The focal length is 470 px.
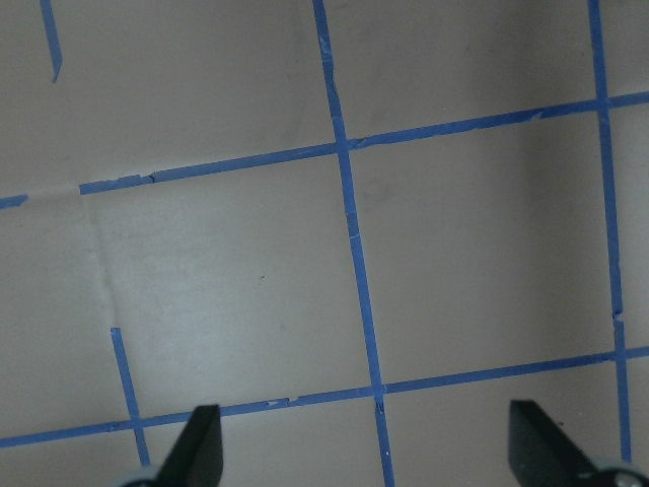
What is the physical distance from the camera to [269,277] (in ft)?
1.495

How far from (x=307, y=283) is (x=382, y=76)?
8.01 inches

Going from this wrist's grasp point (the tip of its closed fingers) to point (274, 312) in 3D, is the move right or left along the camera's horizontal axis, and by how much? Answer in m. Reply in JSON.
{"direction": "left", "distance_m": 0.063}

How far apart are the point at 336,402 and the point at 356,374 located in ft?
0.116

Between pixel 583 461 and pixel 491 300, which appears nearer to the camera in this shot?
pixel 583 461

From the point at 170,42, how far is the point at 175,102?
5.3 centimetres

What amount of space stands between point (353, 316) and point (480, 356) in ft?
0.430

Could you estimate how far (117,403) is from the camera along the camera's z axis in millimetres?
478

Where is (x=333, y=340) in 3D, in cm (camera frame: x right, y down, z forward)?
(0.6, 9.5, 46.3)

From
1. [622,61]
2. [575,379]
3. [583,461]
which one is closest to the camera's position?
[583,461]

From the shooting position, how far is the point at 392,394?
0.471m

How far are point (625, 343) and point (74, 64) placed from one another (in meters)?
0.584

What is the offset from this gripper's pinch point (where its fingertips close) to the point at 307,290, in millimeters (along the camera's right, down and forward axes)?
(-30, -12, 297)

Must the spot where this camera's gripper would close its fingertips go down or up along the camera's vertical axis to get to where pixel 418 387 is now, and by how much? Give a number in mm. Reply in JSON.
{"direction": "down", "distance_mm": 85}

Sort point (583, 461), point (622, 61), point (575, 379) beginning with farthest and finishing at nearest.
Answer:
point (575, 379)
point (622, 61)
point (583, 461)

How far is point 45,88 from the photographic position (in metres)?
0.434

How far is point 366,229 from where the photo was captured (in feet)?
1.465

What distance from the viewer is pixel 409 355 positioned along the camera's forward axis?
0.464 m

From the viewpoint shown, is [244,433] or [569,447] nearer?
[569,447]

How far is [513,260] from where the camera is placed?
448mm

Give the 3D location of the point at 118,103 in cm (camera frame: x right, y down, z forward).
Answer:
(-19.2, -12.9, 43.4)

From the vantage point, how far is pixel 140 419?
48.0 cm

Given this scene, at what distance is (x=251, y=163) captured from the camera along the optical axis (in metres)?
0.440

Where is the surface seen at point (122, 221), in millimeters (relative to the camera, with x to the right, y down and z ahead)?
(-195, -21, 450)

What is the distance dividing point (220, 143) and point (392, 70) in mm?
171

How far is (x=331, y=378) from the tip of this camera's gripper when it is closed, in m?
0.319

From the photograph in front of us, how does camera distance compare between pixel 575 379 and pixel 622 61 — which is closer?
pixel 622 61
